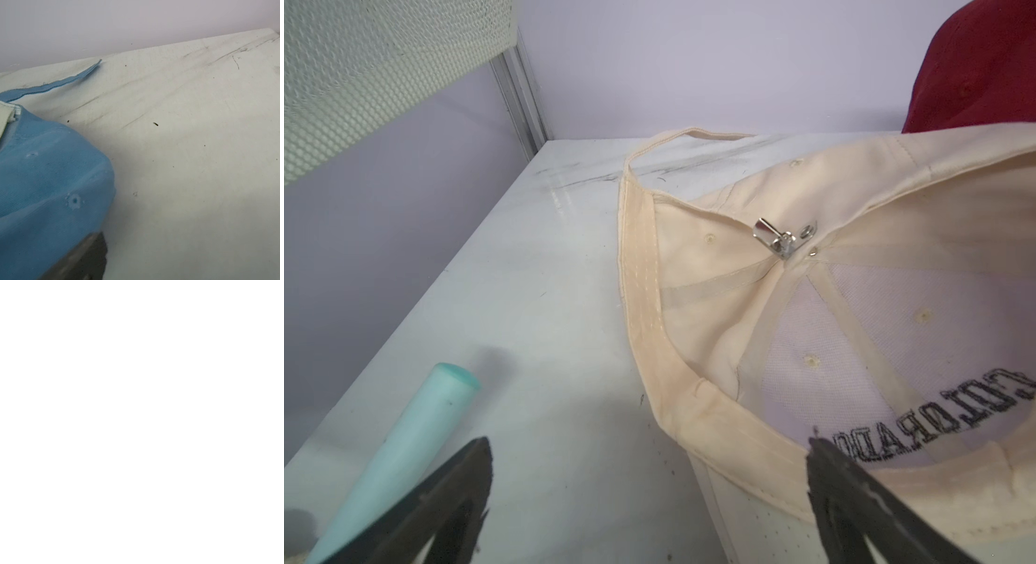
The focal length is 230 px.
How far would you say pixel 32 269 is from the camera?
147mm

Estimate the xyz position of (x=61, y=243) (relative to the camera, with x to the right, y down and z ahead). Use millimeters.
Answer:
(-38, 49, 150)

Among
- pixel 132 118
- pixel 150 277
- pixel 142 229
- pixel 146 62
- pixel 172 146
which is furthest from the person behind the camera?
pixel 146 62

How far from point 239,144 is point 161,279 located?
124 mm

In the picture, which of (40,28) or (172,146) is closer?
(172,146)

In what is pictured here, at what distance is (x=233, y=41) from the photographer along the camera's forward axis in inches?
13.94

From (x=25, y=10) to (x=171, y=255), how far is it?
36.2 centimetres

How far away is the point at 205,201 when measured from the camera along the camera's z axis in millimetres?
190

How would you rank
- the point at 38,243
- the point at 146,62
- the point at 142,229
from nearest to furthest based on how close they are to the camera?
the point at 38,243 < the point at 142,229 < the point at 146,62

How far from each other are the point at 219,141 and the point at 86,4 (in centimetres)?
28.0

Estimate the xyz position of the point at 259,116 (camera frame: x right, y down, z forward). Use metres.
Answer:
(0.130, -0.023, 0.234)

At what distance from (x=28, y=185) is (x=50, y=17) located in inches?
11.06

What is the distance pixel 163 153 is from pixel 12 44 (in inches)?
11.95

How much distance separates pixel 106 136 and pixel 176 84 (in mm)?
107

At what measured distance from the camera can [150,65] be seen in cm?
35.1

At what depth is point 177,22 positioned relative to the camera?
0.379m

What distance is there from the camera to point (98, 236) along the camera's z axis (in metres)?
0.106

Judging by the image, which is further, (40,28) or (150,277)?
(40,28)

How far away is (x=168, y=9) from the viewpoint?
365 mm

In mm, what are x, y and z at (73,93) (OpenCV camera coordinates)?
(-81, -58, 338)

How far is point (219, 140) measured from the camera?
22.7 centimetres

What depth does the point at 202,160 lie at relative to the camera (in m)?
0.217
